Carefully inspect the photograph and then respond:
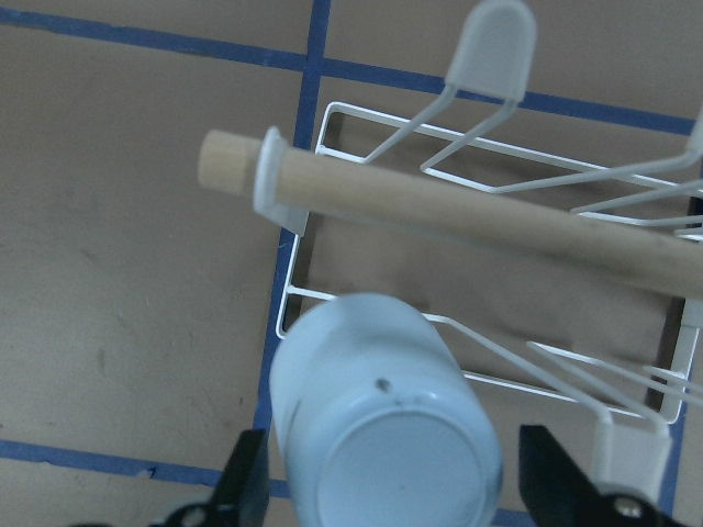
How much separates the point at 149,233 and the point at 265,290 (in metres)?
0.07

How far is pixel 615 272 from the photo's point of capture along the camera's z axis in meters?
0.12

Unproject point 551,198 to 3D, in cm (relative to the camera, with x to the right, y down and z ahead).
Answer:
(11.3, -3.7, 29.1)

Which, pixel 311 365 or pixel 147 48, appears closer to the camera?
pixel 311 365

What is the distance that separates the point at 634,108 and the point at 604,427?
0.22 meters

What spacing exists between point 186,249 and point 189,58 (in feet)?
0.35

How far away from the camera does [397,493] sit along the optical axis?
5.02 inches

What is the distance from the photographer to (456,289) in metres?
0.29

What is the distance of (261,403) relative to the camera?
11.31 inches

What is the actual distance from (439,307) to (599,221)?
175 millimetres

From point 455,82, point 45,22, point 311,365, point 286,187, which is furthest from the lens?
point 45,22

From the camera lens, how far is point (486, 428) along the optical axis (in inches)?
5.16

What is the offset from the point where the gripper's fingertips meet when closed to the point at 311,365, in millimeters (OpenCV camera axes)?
(-25, -26, 1)

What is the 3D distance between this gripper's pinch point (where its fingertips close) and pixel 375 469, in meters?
0.04

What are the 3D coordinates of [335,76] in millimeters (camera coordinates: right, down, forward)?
(-10, -105, 286)

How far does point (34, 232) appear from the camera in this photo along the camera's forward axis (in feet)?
0.93

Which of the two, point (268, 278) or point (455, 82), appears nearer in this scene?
point (455, 82)

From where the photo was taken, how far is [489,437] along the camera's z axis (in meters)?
0.13

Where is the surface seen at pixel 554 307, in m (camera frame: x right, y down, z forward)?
(0.114, 0.025, 0.291)

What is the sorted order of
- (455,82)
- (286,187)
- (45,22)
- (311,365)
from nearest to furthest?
(286,187) → (455,82) → (311,365) → (45,22)

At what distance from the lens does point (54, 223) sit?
283 mm

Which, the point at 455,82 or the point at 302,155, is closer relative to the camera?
the point at 302,155

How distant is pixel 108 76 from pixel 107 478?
0.737 ft

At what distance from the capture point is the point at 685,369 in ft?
0.95

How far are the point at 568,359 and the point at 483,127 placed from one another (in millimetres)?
140

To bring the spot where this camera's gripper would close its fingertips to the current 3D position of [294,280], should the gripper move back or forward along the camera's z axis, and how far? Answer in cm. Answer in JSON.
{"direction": "forward", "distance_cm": 12.6}

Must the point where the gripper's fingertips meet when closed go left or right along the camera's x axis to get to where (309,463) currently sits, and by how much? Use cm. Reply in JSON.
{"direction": "left", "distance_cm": 2.3}
